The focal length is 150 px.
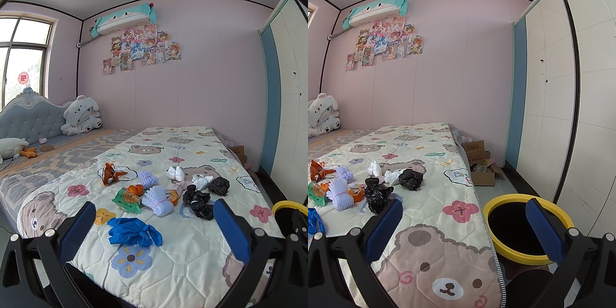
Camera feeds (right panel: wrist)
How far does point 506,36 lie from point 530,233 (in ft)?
7.110

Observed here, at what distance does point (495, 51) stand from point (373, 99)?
1.698 metres

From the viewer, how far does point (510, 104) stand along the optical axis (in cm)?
179.8

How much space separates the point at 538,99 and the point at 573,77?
474 millimetres

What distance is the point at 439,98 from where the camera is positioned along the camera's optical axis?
174.5cm

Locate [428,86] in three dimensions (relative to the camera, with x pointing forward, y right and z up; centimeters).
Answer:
(169.0, -41.0, 82.6)

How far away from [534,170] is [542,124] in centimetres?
41.4

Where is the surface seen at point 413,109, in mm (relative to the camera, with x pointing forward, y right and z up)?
(1765, -604, 551)

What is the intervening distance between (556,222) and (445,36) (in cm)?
210.9

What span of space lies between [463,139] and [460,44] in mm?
1223

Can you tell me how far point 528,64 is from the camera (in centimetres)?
126.0

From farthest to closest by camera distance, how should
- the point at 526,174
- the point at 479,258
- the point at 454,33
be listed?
the point at 454,33
the point at 526,174
the point at 479,258

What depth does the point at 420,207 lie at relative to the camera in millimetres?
332

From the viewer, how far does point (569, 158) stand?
781 millimetres

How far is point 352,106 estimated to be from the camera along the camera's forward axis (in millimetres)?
1669

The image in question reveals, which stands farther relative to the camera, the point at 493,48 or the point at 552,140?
the point at 493,48

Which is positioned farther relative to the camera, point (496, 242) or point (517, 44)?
point (517, 44)

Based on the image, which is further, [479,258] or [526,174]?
[526,174]

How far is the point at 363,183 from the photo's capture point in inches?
14.52

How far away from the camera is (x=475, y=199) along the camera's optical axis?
40.8cm

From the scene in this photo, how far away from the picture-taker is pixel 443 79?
1.677m

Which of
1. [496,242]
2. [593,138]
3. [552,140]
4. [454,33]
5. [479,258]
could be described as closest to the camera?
[479,258]

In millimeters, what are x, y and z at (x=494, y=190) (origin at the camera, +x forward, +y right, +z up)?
(1577, 346, -389)
